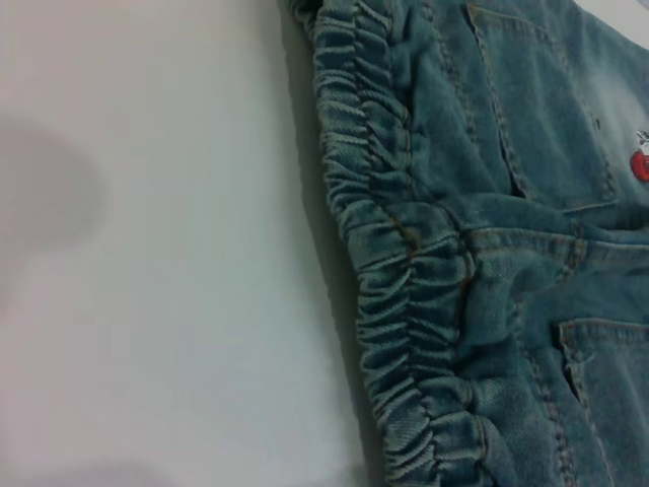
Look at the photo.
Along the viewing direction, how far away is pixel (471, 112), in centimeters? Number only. 31.7
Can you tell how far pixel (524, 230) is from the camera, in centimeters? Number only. 25.9
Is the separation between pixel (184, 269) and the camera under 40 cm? Yep.
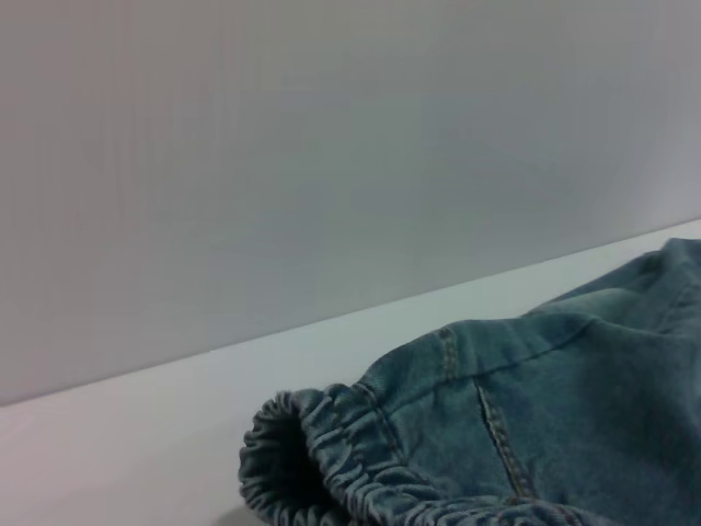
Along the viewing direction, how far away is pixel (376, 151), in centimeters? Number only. 40.3
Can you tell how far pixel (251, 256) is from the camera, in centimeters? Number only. 39.0
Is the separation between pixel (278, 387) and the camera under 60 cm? Yep.
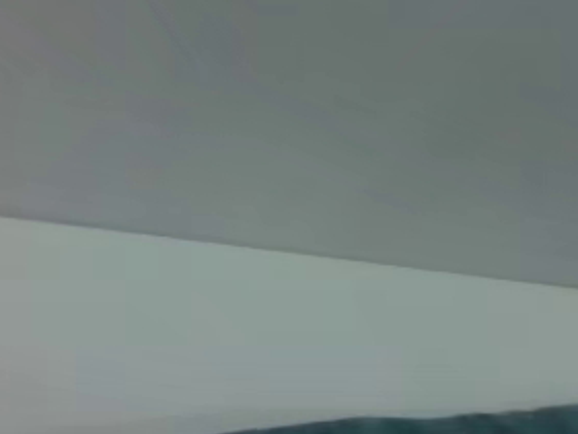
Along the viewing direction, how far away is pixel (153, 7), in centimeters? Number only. 31.9
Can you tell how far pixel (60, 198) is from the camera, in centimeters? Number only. 36.3
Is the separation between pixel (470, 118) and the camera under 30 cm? Nope.
